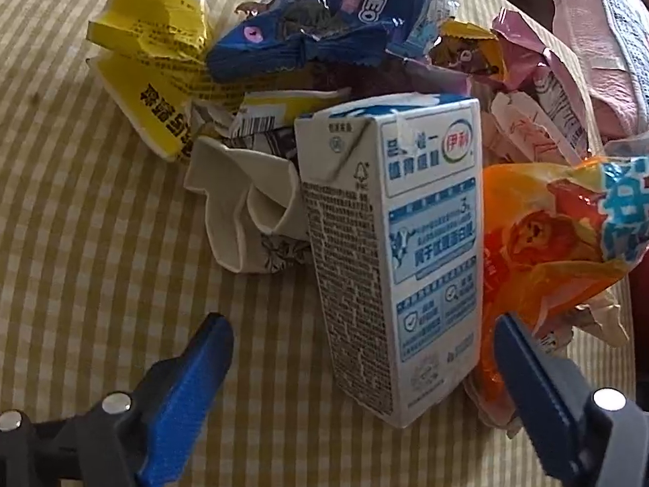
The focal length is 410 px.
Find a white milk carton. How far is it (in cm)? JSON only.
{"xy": [391, 168], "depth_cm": 10.8}
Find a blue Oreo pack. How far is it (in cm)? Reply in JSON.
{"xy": [358, 2], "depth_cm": 16.9}
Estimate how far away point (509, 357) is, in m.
0.100
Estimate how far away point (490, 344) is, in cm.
16.8
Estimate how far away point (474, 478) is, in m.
0.177
